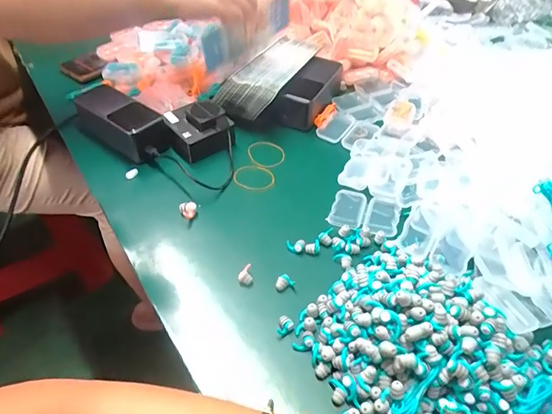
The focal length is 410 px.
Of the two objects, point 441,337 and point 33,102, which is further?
point 33,102

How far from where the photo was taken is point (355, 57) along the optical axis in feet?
2.174

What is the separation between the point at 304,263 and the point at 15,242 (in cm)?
139.3

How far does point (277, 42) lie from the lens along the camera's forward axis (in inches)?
24.77

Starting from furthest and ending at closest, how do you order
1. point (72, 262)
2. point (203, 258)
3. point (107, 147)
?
point (72, 262)
point (107, 147)
point (203, 258)

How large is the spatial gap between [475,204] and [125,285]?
3.215ft

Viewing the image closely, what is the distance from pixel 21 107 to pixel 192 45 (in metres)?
0.423

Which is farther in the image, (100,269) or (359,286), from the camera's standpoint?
(100,269)

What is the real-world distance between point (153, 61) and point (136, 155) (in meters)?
0.192

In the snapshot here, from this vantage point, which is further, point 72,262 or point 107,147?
point 72,262

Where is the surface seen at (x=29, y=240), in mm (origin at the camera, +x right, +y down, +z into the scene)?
(-874, 117, 1463)

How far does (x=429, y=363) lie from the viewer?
0.314 m

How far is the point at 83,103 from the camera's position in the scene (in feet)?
1.800

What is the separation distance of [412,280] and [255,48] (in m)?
0.414

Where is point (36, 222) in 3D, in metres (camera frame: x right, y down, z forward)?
(-0.840, 0.055, 1.450)

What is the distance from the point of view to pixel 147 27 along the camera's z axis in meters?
0.672

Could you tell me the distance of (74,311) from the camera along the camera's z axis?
1.133 meters

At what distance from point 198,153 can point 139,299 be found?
0.766 metres

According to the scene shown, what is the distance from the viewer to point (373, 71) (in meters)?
0.656

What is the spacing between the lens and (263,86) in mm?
535

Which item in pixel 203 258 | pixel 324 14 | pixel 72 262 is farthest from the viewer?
pixel 72 262

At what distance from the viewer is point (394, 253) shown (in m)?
0.418

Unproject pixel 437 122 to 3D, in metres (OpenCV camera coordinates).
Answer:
(0.223, -0.117, 0.570)
